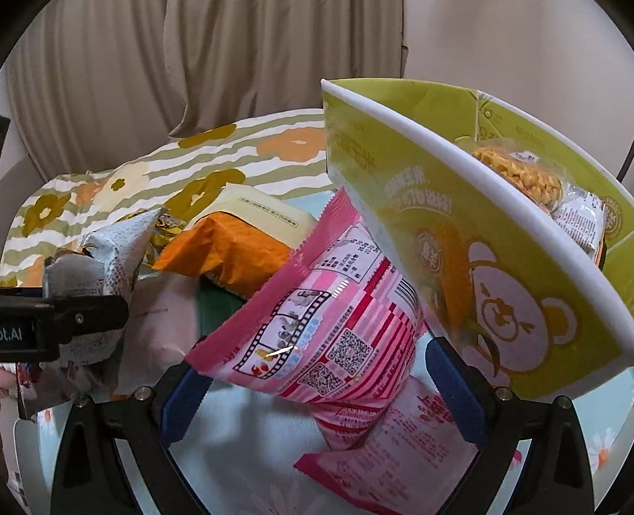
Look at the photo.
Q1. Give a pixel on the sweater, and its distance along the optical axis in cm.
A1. I don't see the sweater anywhere in the frame.

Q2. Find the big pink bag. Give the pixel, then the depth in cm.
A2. [321, 329], 9 cm

